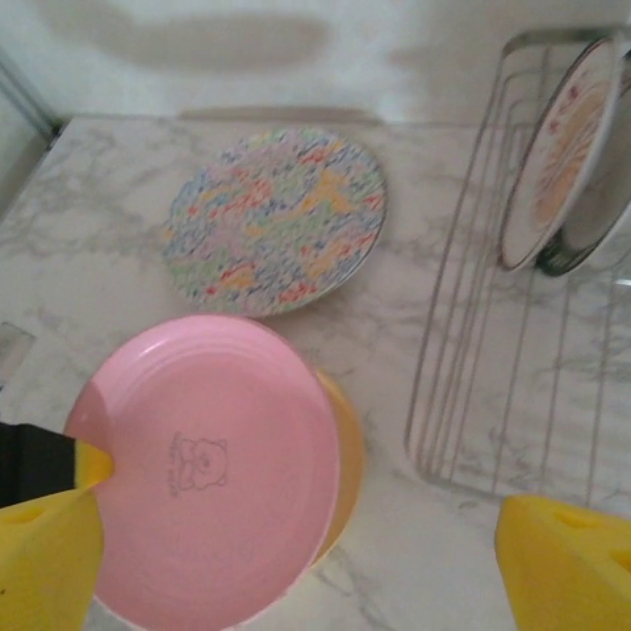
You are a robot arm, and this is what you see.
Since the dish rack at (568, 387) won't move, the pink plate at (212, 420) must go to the right in the image to meet it.
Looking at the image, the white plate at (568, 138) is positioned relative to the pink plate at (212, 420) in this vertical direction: up.
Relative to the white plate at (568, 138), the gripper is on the left.
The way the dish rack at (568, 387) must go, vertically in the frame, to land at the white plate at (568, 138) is up.
